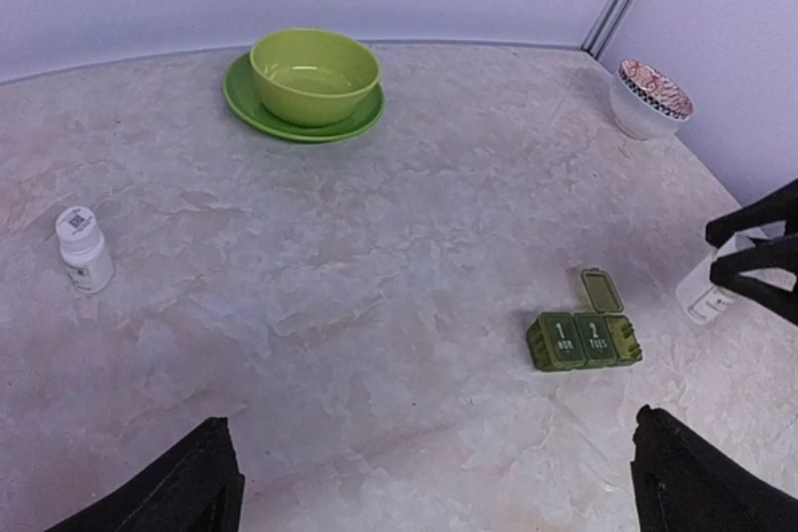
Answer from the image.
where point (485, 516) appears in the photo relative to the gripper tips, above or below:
below
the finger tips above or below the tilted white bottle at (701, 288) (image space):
below
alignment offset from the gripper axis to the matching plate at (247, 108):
15.1 cm to the left, then 0.2 cm up
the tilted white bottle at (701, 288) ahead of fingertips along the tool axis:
13.9 cm
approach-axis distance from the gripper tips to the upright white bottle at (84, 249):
12.2 cm
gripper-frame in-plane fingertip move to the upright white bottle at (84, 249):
19.3 cm to the left, then 2.6 cm down
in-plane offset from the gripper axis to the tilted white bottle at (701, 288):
16.1 cm to the right, then 6.3 cm down
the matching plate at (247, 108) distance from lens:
36.9 cm
